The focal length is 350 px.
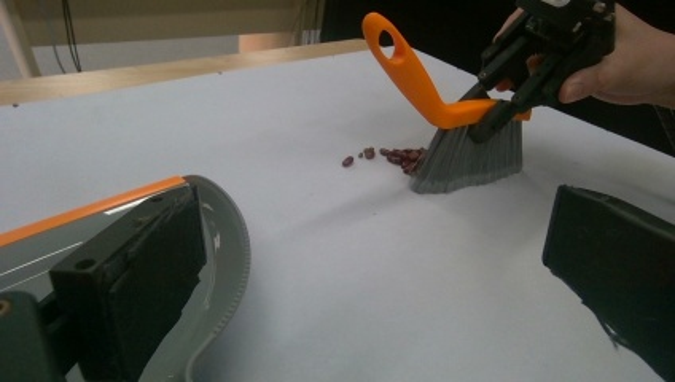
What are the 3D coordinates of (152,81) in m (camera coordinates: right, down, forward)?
(-0.218, -0.129, 0.404)

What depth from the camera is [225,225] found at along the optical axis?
21.4 cm

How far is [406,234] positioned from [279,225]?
9.5cm

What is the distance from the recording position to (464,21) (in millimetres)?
978

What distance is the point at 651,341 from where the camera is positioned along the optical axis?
0.066 metres

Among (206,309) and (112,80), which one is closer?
(206,309)

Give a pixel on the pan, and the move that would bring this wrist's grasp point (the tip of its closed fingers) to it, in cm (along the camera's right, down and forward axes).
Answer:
(223, 237), offset (-8.0, 2.7, 10.0)

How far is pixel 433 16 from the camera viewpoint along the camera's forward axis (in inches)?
41.78

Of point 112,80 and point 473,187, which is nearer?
point 473,187

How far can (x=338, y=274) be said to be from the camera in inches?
8.71

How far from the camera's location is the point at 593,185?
1.208 feet

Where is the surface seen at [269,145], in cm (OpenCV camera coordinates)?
(-6.3, -4.3, 32.4)

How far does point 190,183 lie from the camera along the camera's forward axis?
244 mm

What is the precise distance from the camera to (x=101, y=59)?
130.7 cm

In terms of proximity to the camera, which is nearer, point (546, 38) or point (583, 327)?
point (583, 327)

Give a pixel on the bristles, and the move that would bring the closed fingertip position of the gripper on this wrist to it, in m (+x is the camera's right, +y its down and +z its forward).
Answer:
[470,163], offset (0.113, -0.028, 0.208)

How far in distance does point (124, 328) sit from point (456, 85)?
1.872ft

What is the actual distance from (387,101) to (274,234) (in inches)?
11.12

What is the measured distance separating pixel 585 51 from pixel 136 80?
1.466ft
